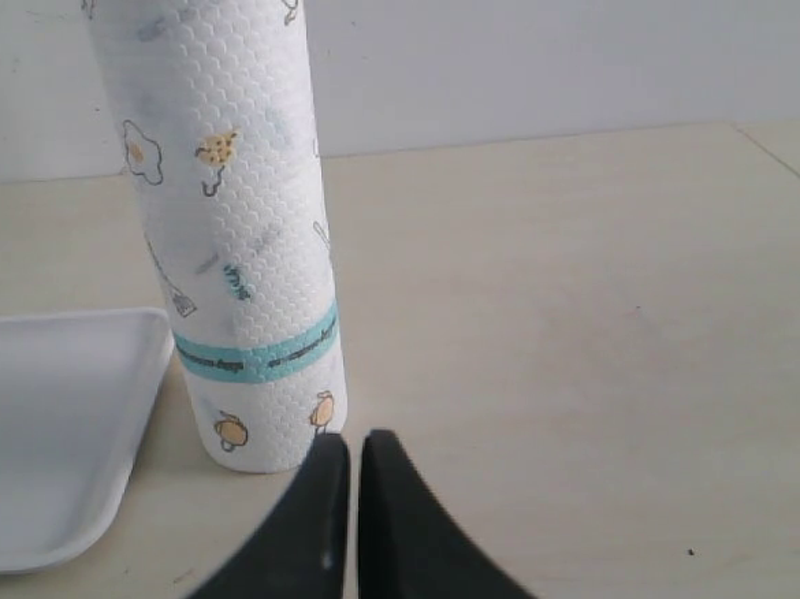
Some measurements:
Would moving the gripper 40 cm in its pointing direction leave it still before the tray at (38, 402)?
Nope.
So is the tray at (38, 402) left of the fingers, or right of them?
Left, no doubt.
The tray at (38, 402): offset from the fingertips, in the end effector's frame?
Shift 18.9 cm left, 12.8 cm down and 26.0 cm forward.
